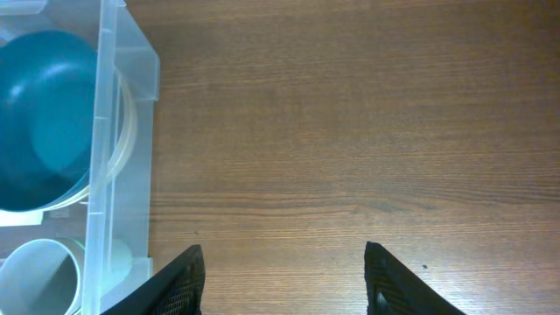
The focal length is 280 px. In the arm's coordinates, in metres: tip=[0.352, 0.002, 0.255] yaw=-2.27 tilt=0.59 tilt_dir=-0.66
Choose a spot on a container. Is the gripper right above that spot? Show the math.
Container: pixel (103, 220)
Where the gripper would land: (284, 219)
Offset right in the picture ≈ -0.148 m
Offset up in the picture ≈ 0.004 m
Picture right, in the arm's axes = (cos(yaw), sin(yaw)) = (cos(-2.27), sin(-2.27)) = (-0.644, -0.765)
Picture up, in the arm's axes = (-sin(yaw), cos(yaw)) = (0.765, -0.644)
Move = offset right × picture right + offset up × picture up = -0.148 × (-0.644, -0.765) + 0.004 × (0.765, -0.644) = (0.098, 0.111) m
New position = tip + move = (0.352, 0.002) + (0.098, 0.111) = (0.450, 0.113) m
Distance to move = √(0.098² + 0.111²) = 0.148 m
Lined up (within 0.02 m)? 0.148 ≥ 0.02, so no
